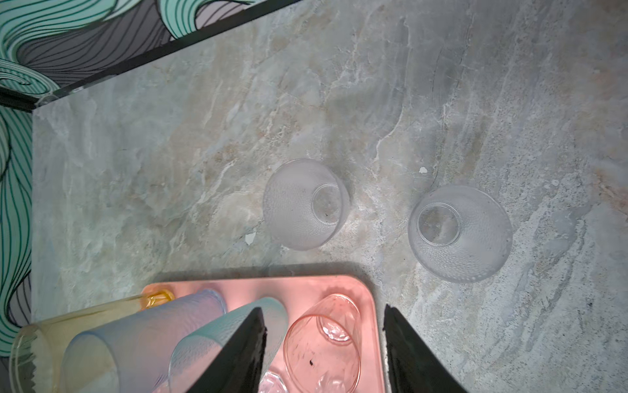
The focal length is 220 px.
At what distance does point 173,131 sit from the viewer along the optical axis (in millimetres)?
379

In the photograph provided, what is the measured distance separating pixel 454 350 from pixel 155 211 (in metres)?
0.47

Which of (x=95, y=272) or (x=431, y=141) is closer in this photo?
(x=431, y=141)

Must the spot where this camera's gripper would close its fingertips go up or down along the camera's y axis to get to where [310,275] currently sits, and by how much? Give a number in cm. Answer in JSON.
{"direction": "down", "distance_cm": 4.7}

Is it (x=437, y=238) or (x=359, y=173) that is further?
(x=359, y=173)

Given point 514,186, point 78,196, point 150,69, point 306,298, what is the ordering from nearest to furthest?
point 514,186 < point 306,298 < point 150,69 < point 78,196

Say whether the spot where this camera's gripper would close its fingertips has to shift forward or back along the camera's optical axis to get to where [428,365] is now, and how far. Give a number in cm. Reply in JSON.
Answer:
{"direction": "back", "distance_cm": 3.1}

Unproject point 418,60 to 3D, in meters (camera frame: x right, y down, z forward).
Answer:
(0.122, -0.155, 0.273)

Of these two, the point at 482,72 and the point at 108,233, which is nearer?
the point at 482,72

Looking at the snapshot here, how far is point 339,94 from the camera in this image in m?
0.30

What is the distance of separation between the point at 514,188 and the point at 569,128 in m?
0.07

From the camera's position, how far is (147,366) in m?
0.21

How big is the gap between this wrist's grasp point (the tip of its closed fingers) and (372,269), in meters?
0.19

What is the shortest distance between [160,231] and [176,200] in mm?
59

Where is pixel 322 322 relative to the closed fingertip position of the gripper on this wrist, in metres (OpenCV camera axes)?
(0.003, 0.102, 0.187)

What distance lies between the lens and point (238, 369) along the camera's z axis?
69mm

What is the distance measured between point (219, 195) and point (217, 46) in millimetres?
229

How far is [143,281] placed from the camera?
0.38m

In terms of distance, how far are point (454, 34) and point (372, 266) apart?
279 mm

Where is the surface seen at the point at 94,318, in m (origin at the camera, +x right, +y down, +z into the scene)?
(-0.260, 0.133, 0.254)

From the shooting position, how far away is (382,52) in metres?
0.29

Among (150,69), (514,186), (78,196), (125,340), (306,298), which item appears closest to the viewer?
(125,340)

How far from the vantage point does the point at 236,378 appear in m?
0.07

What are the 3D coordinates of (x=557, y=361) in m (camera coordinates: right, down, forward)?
(0.236, 0.155, 0.218)

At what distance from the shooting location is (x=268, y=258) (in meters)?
0.31

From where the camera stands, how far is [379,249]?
272mm

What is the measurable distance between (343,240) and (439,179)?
133 mm
